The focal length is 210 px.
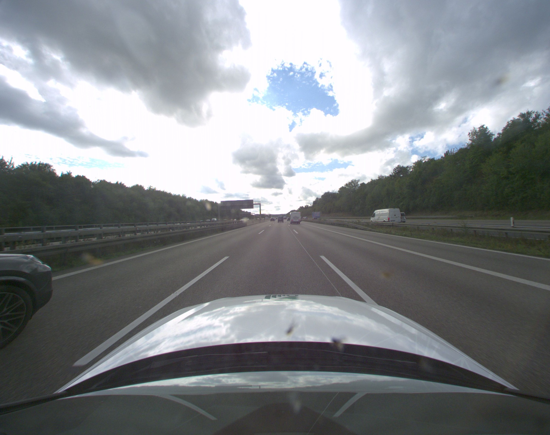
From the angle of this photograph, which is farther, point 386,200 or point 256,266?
point 386,200

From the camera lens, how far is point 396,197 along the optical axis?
195 feet

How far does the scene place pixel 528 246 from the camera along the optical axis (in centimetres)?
973

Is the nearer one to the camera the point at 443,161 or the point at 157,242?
the point at 157,242

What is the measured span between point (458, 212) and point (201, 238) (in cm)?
4674

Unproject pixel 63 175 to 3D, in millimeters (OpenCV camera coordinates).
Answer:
(-57480, -10666, 54883)

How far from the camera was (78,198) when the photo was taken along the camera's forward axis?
56.0 m

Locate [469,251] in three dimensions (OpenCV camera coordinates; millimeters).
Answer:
(8084, 1451, 8707)

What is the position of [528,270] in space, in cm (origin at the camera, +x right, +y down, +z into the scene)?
(672, 144, 555)

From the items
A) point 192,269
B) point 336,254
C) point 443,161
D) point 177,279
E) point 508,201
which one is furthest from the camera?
point 443,161

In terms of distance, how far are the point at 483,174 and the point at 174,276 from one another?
5470 centimetres

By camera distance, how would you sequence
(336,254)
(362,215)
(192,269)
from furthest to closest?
(362,215) > (336,254) > (192,269)

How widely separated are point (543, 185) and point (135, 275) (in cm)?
4531

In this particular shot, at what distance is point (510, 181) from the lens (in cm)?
3224

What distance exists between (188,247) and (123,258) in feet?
10.2

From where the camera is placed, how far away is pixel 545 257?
7095mm

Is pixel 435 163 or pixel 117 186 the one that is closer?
pixel 435 163

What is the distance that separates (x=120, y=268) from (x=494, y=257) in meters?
12.5

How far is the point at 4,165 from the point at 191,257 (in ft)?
237

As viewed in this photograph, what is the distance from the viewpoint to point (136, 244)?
34.7 ft

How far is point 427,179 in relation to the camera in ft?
184

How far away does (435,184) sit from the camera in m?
44.7

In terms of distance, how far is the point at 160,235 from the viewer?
12.3 metres
